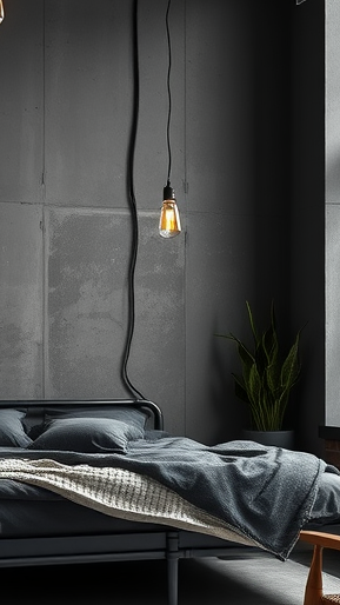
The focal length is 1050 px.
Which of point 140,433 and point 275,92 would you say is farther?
point 275,92

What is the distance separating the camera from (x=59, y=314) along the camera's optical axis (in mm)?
6644

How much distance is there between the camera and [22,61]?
6.66 m

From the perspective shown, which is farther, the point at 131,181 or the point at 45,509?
the point at 131,181

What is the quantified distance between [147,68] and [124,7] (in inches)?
16.9

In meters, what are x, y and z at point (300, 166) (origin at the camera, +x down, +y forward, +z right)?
(-0.90, 7.01, 0.87)

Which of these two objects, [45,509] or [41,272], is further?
[41,272]

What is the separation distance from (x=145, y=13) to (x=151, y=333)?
2128 millimetres

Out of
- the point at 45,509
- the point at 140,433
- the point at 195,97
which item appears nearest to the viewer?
the point at 45,509

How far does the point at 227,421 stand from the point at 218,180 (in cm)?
162

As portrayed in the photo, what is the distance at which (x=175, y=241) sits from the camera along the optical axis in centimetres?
693

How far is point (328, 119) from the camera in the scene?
6656 millimetres

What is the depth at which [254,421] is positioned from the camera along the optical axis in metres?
6.76

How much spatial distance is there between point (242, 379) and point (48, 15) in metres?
2.68

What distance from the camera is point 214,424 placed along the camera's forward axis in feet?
22.8

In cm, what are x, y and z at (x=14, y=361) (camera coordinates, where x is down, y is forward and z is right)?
(37, 651, -97)

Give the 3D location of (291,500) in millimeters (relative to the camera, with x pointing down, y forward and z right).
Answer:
(856, 4552, 522)

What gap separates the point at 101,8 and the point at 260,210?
1.70 metres

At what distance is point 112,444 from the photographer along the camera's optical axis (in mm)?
5300

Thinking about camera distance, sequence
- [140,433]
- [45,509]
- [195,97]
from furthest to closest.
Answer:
[195,97] → [140,433] → [45,509]

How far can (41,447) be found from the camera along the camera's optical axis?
5.34m

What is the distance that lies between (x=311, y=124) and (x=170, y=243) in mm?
1193

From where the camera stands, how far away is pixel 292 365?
666 cm
